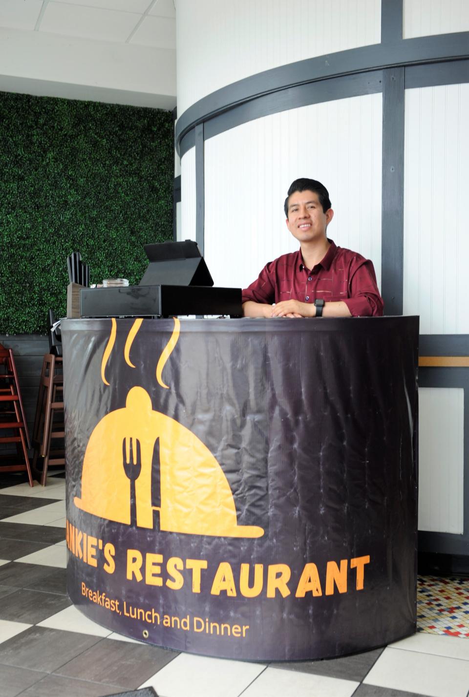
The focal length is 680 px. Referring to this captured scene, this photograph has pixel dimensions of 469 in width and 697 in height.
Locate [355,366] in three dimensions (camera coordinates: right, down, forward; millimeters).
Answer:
(370, 54, 2082)

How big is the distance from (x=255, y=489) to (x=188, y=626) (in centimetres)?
47

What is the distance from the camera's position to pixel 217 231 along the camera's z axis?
138 inches

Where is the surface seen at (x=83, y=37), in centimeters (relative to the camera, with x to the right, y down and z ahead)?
(-116, -239, 524)

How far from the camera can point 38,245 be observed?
5449mm

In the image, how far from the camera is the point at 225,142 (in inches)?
136

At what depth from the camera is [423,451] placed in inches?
114

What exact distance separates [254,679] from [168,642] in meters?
0.31

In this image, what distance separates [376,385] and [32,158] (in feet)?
13.9

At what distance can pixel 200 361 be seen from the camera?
2.05m

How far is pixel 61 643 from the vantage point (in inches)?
85.6

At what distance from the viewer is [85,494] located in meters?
2.33

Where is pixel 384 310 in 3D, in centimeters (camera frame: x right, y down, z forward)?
(65, -16, 295)

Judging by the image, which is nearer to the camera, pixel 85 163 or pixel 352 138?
pixel 352 138

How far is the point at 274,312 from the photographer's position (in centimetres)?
241

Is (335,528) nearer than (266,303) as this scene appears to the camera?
Yes

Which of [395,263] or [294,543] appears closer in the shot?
[294,543]

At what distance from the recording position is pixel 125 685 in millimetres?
1899

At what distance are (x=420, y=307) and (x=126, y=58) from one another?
12.0 ft

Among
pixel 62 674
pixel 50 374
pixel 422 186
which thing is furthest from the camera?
pixel 50 374

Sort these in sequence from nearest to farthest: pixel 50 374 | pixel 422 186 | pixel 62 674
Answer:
pixel 62 674, pixel 422 186, pixel 50 374

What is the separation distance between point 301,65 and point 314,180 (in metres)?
0.70

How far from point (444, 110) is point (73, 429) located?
1962 mm
